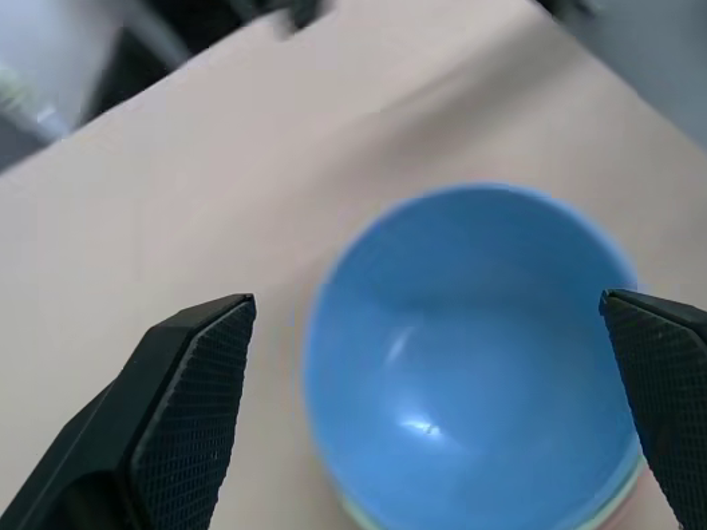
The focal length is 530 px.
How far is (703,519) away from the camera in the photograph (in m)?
0.069

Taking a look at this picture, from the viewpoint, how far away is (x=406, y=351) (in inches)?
9.81

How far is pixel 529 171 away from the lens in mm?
326

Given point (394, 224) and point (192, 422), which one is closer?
point (192, 422)

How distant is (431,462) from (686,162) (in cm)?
22.0

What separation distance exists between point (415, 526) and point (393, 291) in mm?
100

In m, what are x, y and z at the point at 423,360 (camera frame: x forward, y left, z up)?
(0.249, -0.033, -0.045)

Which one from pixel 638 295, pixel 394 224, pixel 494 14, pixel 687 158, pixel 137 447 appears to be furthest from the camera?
pixel 494 14

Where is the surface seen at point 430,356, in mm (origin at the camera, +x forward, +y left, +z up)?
(250, -37, -44)

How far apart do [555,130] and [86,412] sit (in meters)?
0.335

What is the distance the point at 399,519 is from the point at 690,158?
0.252 m

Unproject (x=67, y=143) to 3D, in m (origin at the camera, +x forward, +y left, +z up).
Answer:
(0.620, 0.329, 0.140)

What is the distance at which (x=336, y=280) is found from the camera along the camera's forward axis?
22.7cm

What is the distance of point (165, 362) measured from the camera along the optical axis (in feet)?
0.234

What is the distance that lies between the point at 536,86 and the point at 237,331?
34.1cm

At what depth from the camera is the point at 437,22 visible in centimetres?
45.6

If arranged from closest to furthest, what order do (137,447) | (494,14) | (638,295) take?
(137,447) < (638,295) < (494,14)

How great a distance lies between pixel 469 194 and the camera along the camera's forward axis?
0.705ft

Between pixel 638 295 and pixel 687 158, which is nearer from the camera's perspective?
pixel 638 295

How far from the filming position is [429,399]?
0.791 feet

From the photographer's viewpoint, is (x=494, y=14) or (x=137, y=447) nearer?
(x=137, y=447)

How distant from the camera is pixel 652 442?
0.269ft

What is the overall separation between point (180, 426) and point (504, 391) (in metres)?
0.190
